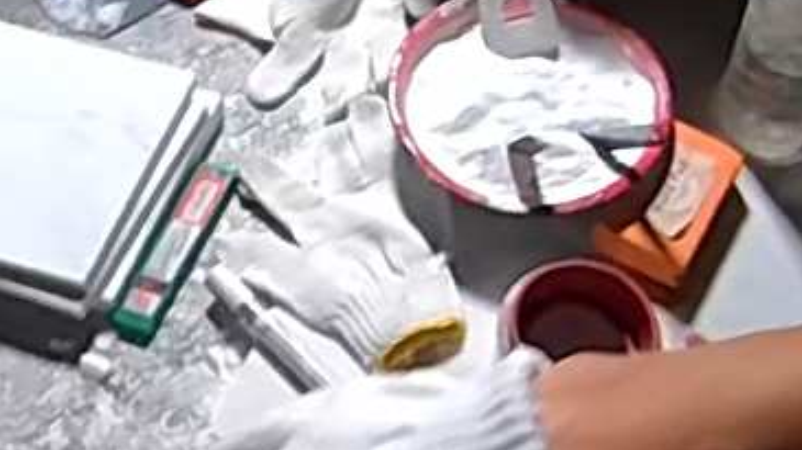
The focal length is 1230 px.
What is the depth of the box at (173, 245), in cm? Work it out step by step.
Opposite edges: (224, 168), (122, 341)
Physical size: about 11.7 cm
Size in the image = sqrt((224 - 122)^2 + (341 - 168)^2) = 201 px
Depth = focal length * physical size / size in the image = 1230 * 11.7 / 201 = 71.6 cm
